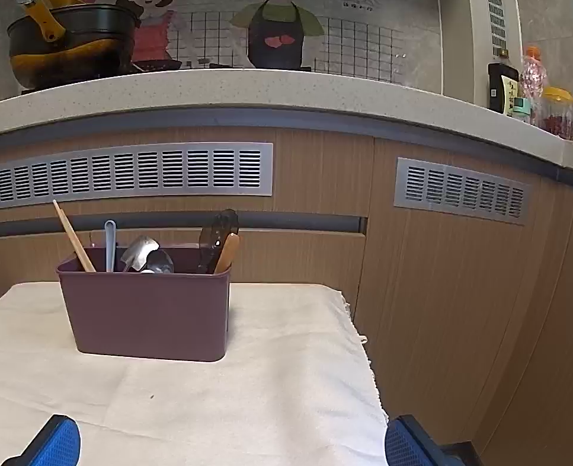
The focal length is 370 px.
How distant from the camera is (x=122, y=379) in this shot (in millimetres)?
312

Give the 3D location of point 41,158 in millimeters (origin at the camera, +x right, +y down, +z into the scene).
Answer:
(-368, -137, 469)

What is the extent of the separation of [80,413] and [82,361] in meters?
0.084

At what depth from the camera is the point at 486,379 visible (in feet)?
2.204

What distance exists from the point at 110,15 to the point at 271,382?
0.746 meters

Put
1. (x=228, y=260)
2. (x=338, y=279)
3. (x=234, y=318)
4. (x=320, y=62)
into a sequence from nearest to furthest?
1. (x=228, y=260)
2. (x=234, y=318)
3. (x=338, y=279)
4. (x=320, y=62)

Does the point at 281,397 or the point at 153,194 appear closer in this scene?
the point at 281,397

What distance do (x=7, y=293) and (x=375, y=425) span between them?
1.901 ft

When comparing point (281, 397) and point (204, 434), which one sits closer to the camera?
point (204, 434)

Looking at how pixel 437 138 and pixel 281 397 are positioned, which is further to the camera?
pixel 437 138

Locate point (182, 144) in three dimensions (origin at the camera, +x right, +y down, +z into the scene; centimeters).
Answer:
(-14.2, -13.0, 49.5)

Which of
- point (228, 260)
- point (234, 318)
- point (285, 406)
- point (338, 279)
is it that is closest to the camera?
point (285, 406)

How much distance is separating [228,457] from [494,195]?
1.888 feet

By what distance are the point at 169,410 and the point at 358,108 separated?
43.9 cm

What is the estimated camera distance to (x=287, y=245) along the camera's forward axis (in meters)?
0.551

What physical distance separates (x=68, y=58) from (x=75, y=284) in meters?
0.535

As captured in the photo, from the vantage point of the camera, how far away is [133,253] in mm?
384

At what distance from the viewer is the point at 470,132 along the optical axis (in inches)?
19.83

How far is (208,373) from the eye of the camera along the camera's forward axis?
0.339 metres

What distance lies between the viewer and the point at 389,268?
1.896ft

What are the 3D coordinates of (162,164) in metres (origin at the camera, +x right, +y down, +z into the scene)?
(-0.174, -0.104, 0.500)

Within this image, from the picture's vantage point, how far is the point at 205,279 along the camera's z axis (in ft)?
1.081

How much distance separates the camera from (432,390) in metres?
0.661
